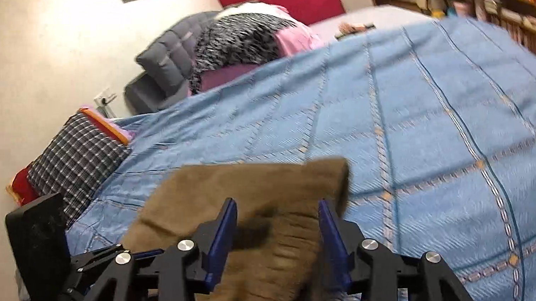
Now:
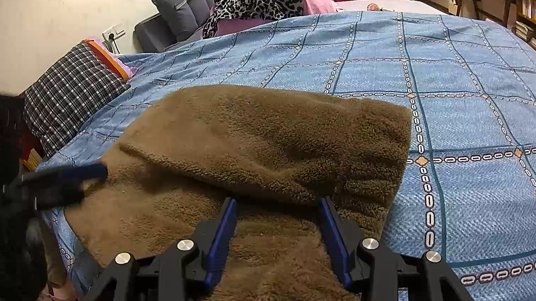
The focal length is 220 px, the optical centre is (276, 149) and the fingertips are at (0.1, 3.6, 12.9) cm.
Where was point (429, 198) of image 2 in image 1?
[388, 230]
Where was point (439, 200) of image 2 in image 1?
[396, 231]
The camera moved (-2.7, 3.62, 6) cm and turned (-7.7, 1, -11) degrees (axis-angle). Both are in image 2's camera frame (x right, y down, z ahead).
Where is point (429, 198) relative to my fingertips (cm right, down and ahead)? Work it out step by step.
Same point in image 1: (388, 230)
Lens distortion: too large to triangulate
Depth by eye ≈ 13.6 cm
Right of the camera ≈ 11.9 cm
Down from the camera ≈ 3.7 cm
From the fingertips = (right, down, depth) - fingertips = (11.9, 3.7, 13.6) - (0.1, 3.6, 12.9) = (11.8, 0.1, 0.7) cm
If I closed now, would that point be between the fingertips? no
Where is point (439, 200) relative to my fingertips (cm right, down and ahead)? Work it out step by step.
Same point in image 1: (396, 231)
Lens distortion: too large to triangulate
Depth by eye ≈ 13.0 cm
Right of the camera ≈ 12.5 cm
Down from the camera ≈ 3.9 cm
From the fingertips = (right, down, depth) - fingertips = (12.5, 3.9, 13.0) - (0.1, 3.6, 12.9) = (12.4, 0.3, 0.1) cm
If I closed now, would that point be between the fingertips? no
